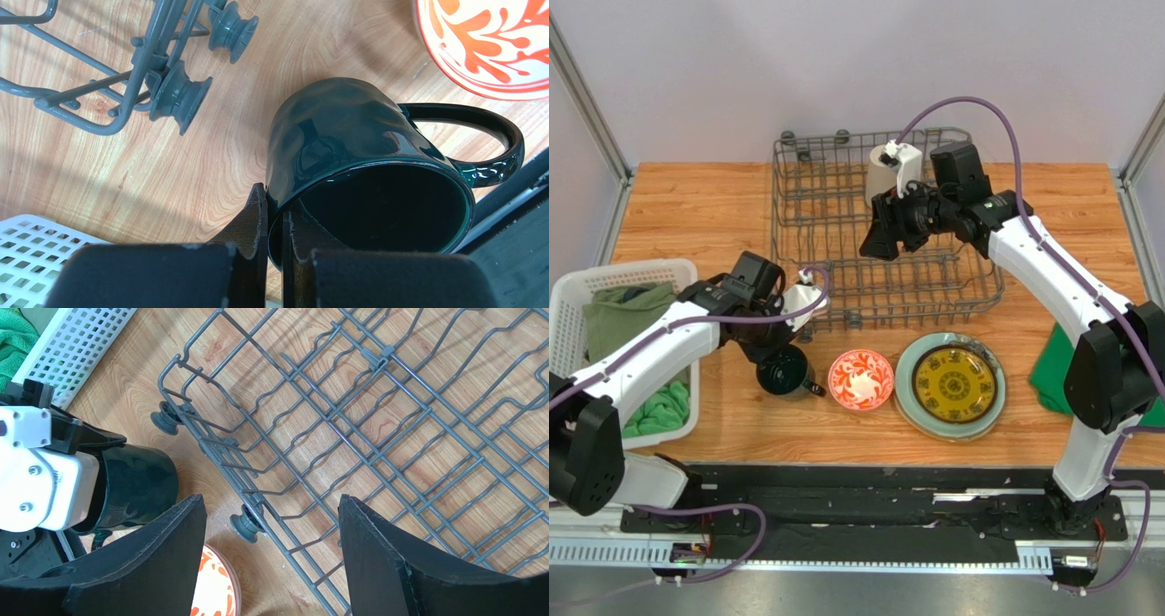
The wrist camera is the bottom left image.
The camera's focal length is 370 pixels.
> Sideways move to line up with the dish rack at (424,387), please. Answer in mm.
Roughly 137mm to the right for the dish rack at (424,387).
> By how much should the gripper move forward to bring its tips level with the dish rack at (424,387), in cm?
Approx. 17.7cm.
